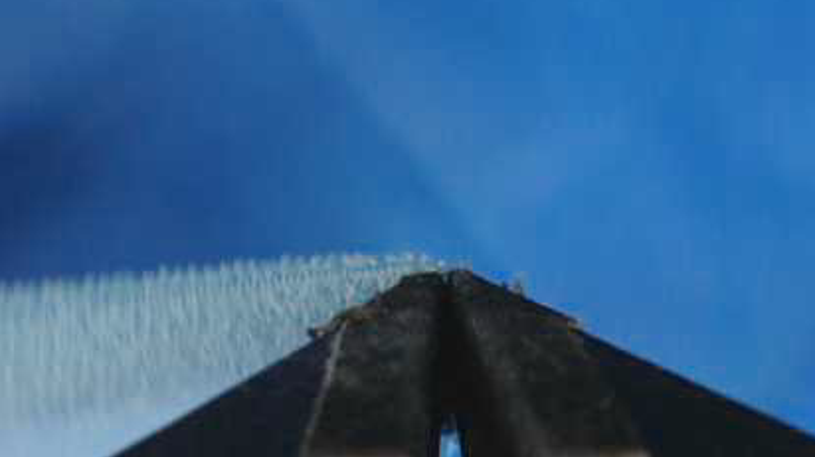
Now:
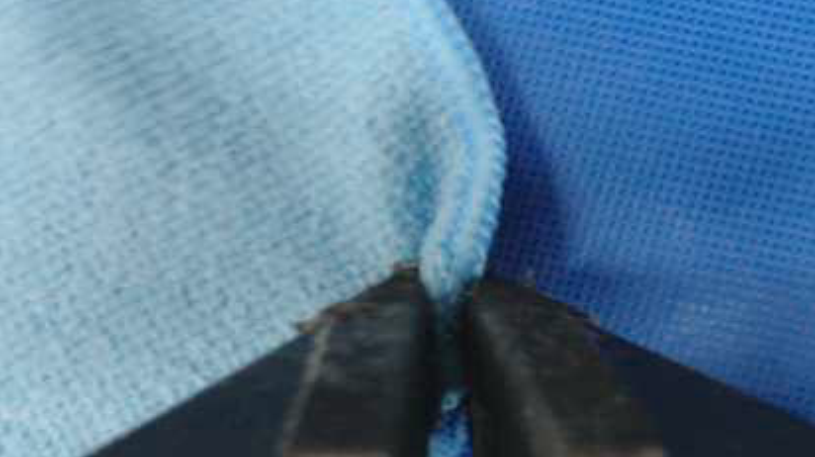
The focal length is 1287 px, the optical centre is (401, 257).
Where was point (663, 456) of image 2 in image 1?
on the gripper
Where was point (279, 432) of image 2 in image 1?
on the gripper
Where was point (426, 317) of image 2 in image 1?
on the gripper
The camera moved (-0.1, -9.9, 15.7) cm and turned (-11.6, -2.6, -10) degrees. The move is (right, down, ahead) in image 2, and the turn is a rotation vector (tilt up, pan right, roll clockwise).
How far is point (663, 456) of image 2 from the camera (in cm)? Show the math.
In image 1: it moves with the camera, so can't triangulate
Estimated depth ~ 8.9 cm
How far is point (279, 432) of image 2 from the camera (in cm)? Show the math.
In image 1: it moves with the camera, so can't triangulate
Estimated depth ~ 9.5 cm
